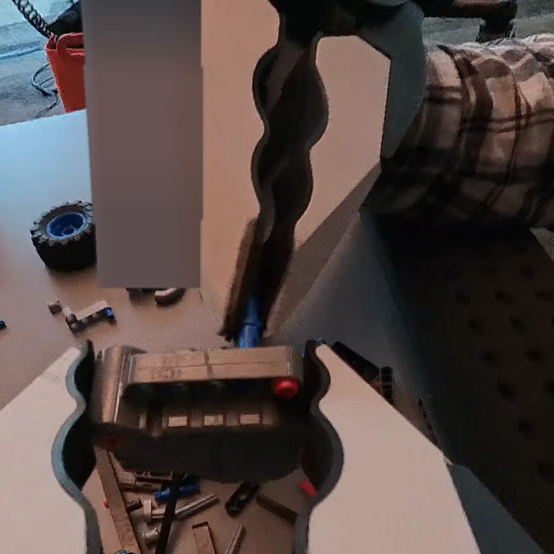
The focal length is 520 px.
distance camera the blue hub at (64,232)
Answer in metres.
0.390
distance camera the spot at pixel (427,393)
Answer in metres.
0.292
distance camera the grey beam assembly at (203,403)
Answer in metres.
0.112
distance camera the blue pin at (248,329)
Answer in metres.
0.119
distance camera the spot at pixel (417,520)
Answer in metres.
0.077
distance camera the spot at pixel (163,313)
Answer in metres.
0.348
